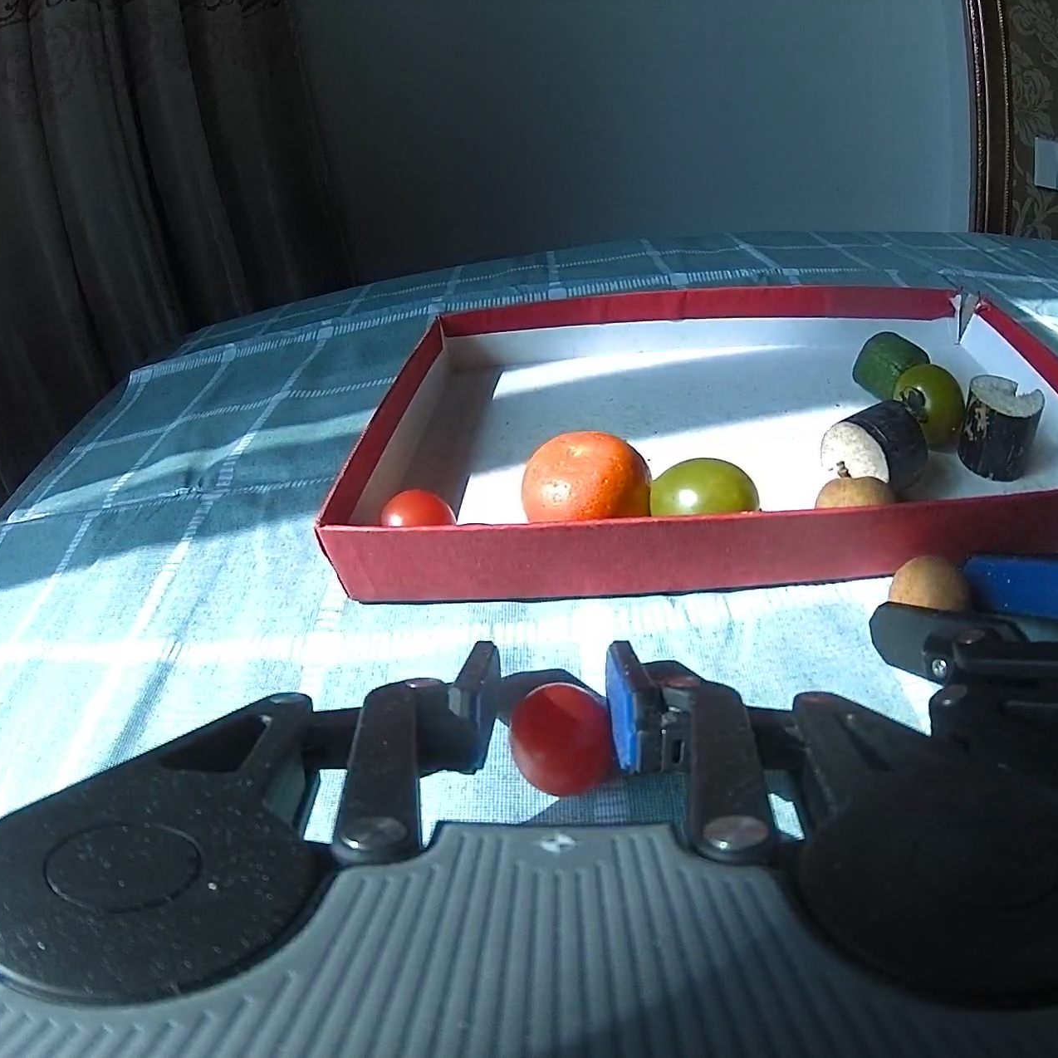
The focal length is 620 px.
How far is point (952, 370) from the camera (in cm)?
28.6
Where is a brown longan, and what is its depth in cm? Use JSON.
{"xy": [854, 494], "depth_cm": 17.8}
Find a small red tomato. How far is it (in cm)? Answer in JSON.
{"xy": [418, 508], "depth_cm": 20.6}
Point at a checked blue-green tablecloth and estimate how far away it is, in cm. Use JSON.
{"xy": [200, 477], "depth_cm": 29.3}
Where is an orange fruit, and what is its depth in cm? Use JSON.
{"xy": [586, 477], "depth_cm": 19.4}
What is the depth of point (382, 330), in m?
0.43
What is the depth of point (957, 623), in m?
0.13
